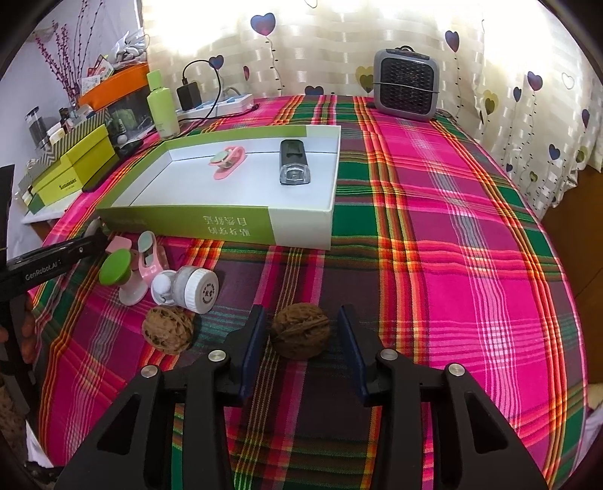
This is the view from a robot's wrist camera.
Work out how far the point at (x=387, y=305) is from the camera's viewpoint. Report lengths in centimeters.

I'd estimate 12.7cm.

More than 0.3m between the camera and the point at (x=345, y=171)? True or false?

False

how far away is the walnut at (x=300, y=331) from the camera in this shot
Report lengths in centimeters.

Roughly 10.3cm from the viewpoint.

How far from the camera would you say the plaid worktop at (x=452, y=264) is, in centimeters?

Around 13.8cm.

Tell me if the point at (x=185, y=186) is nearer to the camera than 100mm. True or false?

False

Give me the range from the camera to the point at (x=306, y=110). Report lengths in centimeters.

37.2cm from the camera.

